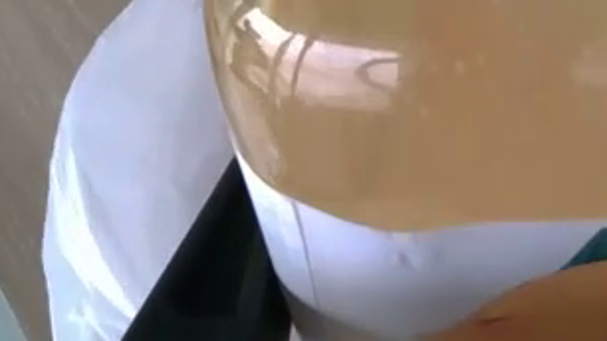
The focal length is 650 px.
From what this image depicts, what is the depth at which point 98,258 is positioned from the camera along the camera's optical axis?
9.71 inches

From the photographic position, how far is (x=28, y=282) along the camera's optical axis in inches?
14.58

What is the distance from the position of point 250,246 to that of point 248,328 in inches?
0.62

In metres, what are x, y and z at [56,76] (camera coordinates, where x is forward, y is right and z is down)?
(0.441, -0.155, -0.061)

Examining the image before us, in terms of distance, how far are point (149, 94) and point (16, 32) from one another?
21.3 cm

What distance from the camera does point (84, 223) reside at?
25.2 centimetres

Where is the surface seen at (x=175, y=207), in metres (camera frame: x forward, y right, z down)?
(0.294, -0.054, 0.016)

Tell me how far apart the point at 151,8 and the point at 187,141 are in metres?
0.07

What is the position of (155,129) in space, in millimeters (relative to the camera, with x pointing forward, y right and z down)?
(307, -65, -19)

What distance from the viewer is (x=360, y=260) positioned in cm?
7.4

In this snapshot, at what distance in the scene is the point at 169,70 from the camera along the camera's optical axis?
1.055ft

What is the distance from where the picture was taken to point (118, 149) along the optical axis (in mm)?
280

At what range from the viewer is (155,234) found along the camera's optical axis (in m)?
0.27

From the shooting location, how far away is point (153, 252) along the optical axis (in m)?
0.26

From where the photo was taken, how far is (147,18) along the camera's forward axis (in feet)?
1.05

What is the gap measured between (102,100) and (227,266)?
0.677 feet
